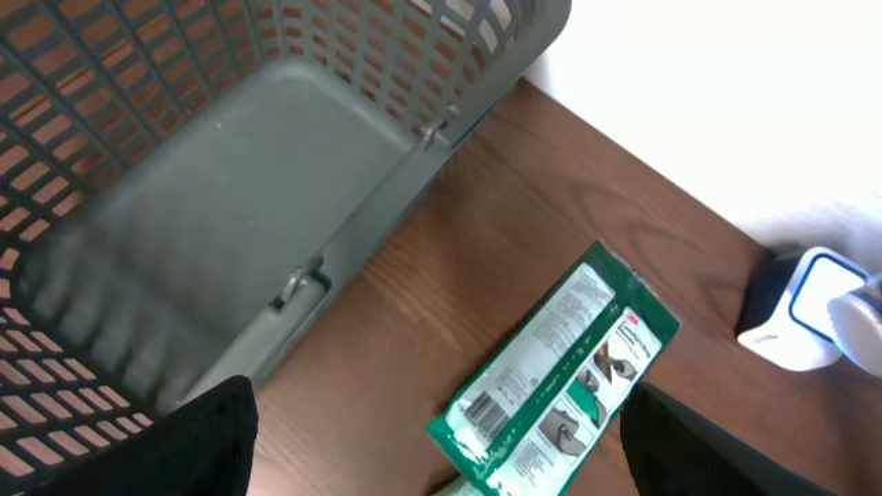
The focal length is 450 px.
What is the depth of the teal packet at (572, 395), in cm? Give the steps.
Actual size ≈ 13.2 cm
Endpoints: (510, 340), (607, 426)
Size in the image = sqrt((607 - 510)^2 + (426 - 340)^2) = 130 px
Depth = focal length * actual size / size in the image = 450 * 13.2 / 130 = 45.7 cm
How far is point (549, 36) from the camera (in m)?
0.26
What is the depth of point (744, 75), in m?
0.44
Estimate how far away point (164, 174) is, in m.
0.46
